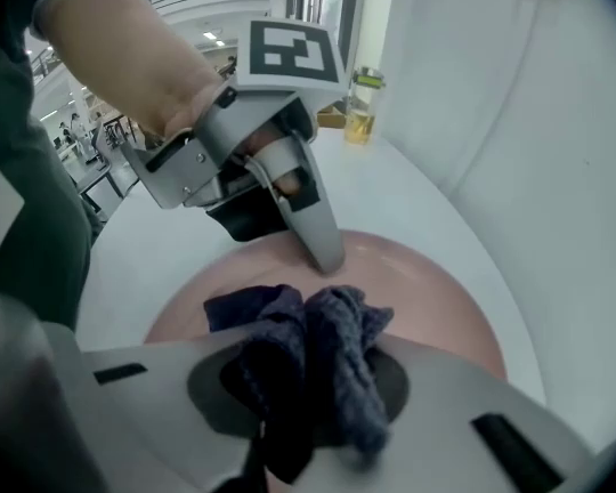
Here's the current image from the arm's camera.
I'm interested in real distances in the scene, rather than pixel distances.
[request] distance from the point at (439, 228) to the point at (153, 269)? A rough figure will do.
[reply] roughly 392mm
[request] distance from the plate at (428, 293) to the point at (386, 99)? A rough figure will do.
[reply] roughly 530mm
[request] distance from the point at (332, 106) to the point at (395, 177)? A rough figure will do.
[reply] roughly 449mm
